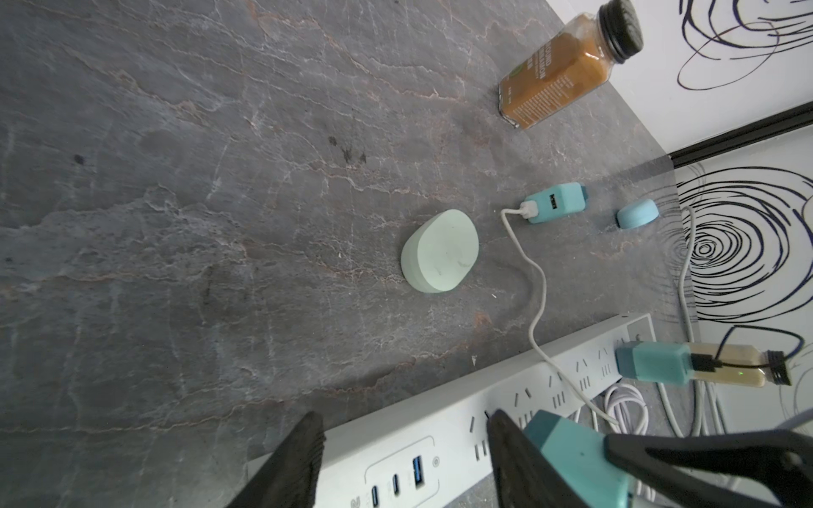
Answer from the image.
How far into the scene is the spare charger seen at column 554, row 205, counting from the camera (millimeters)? 258 mm
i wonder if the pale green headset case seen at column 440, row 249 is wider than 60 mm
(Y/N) N
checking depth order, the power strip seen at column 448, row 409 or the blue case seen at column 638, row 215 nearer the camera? The power strip
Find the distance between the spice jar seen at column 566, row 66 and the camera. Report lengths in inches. 9.1 in
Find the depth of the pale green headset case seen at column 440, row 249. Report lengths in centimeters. 17.5 cm
